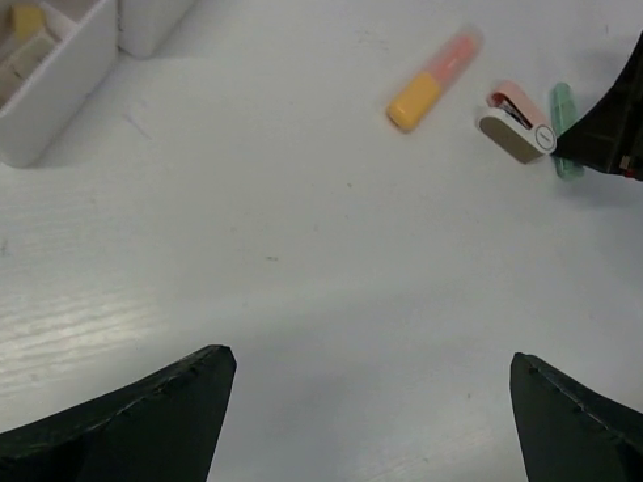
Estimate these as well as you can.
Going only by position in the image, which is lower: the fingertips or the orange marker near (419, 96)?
the fingertips
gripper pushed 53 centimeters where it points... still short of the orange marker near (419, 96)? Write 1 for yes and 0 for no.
0
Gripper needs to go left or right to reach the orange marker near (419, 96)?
right
